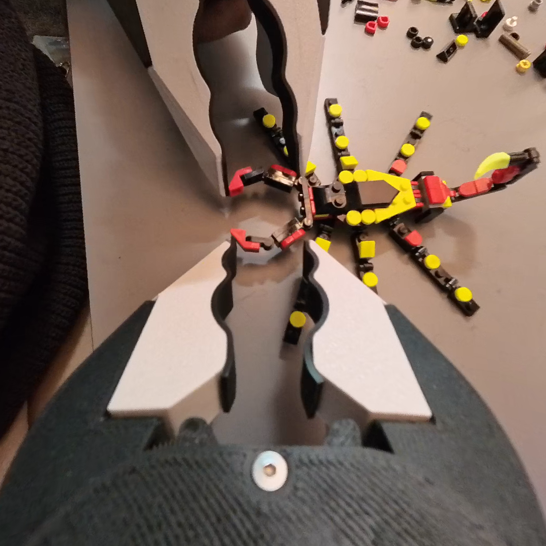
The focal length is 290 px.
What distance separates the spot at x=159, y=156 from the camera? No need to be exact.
18 centimetres

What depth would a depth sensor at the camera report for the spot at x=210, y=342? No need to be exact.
8 centimetres

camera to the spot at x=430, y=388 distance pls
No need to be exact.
7 centimetres

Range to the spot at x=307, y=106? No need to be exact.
14 centimetres

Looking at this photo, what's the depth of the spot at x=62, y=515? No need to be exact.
5 centimetres

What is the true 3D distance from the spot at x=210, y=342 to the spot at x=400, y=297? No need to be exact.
13 centimetres

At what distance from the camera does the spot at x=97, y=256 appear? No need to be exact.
16 centimetres

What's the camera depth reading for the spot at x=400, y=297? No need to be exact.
17 centimetres

